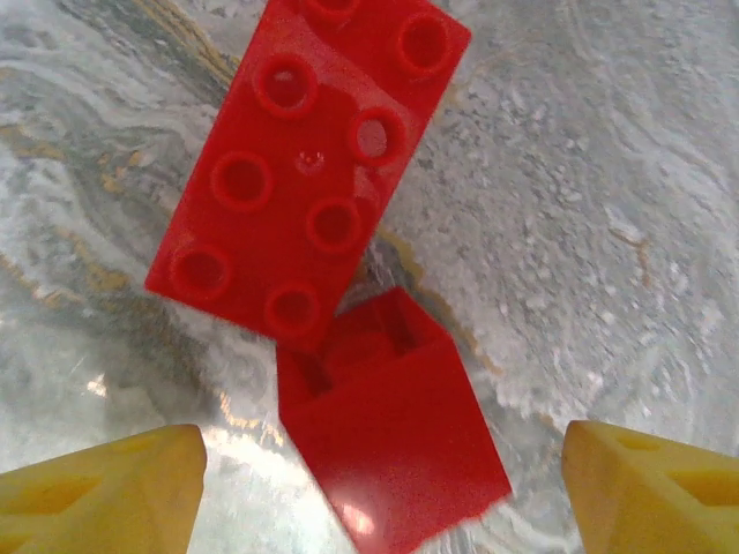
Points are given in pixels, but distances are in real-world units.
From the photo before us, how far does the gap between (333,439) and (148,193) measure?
0.059m

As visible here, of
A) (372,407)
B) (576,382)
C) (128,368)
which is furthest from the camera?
(576,382)

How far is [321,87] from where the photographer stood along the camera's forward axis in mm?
72

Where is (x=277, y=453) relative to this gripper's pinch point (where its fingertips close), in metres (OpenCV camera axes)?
(-0.025, 0.007, 0.016)

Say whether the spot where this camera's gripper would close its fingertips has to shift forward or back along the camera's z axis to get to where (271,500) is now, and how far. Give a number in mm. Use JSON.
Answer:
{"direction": "forward", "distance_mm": 19}

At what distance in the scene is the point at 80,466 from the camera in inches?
2.84

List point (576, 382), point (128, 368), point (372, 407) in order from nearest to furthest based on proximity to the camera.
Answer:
point (372, 407)
point (128, 368)
point (576, 382)

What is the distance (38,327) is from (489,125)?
0.338 feet

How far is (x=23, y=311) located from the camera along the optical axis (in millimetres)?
89

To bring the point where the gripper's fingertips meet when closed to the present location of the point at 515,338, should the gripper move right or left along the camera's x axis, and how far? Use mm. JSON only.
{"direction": "right", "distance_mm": 35}

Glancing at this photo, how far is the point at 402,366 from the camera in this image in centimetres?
7.5

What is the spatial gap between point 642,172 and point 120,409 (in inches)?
5.31

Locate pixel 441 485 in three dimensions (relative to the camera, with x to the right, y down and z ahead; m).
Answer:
(0.012, 0.038, 0.083)

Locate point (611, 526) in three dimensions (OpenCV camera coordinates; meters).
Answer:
(0.039, 0.042, 0.075)

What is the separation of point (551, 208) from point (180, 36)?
0.286ft

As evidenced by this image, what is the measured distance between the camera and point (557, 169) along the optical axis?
107mm

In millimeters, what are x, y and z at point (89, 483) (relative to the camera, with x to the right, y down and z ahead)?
(-45, 32, 70)

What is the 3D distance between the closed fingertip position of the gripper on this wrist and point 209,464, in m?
0.043

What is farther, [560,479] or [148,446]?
[560,479]

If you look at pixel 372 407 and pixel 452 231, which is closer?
pixel 372 407

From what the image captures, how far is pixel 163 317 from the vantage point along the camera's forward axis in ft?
0.311

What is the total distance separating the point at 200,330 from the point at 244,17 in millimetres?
63

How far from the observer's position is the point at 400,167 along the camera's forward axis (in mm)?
78

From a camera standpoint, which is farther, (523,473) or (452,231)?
(523,473)

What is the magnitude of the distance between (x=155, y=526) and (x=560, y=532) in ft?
0.388

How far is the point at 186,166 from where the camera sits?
0.291ft

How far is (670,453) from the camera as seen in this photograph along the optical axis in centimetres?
7.3
